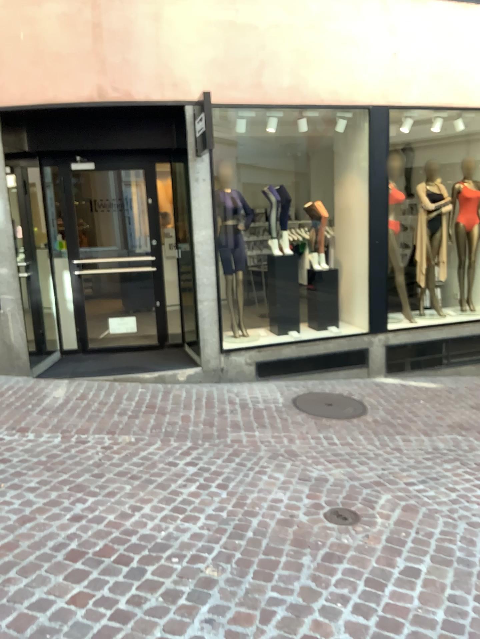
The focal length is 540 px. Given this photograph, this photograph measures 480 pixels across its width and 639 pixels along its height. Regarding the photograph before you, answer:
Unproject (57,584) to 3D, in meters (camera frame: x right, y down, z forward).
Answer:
(-0.76, 1.10, 2.23)

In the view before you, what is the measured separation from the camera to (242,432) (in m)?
4.30

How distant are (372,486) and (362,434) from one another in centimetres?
107

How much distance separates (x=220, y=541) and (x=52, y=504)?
0.97m

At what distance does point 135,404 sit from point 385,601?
3100 mm

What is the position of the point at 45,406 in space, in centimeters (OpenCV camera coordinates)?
(-167, 76, 458)

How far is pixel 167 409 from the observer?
479cm

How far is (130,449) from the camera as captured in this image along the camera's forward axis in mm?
3787

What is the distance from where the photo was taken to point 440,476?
11.6 feet

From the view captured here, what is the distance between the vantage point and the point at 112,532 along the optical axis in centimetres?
266

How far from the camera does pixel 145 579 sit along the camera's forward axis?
2.28 m

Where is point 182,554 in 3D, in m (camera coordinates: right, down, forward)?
(-0.27, 1.09, 2.48)

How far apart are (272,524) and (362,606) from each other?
732 mm

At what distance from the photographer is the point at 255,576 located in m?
2.33

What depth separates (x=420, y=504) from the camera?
3117mm

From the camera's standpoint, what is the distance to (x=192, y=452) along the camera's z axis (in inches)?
150
